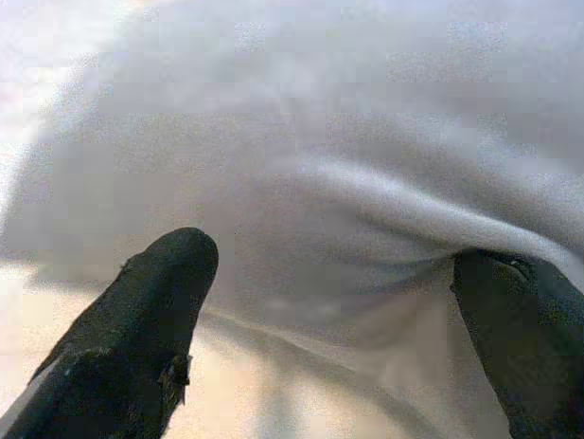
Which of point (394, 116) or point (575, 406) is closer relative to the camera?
point (575, 406)

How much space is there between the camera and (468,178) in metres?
0.09

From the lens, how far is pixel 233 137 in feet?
0.35

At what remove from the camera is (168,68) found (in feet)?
0.40

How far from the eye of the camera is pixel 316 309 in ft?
0.38

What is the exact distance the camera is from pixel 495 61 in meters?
0.08

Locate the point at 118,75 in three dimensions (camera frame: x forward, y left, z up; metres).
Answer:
(0.137, 0.061, 0.050)

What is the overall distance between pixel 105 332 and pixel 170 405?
23 mm

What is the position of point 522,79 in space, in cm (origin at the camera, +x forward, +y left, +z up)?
(8.1, -4.9, 3.0)

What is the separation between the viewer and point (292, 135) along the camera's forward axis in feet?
0.32

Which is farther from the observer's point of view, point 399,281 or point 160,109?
point 160,109

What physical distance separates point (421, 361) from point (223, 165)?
0.08 m

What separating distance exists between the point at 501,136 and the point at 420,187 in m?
0.02

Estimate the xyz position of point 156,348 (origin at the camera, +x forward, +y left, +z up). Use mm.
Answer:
(69, 24, -23)

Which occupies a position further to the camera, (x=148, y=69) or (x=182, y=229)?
(x=148, y=69)

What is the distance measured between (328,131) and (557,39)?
0.167 ft

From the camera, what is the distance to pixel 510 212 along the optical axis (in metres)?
0.09

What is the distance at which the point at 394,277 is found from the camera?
0.329 feet

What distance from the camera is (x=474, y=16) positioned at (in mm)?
83

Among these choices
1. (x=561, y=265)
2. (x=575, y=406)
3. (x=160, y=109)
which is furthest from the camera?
(x=160, y=109)

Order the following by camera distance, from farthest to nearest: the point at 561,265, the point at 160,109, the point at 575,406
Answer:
the point at 160,109 → the point at 561,265 → the point at 575,406

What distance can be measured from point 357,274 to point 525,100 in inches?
2.18
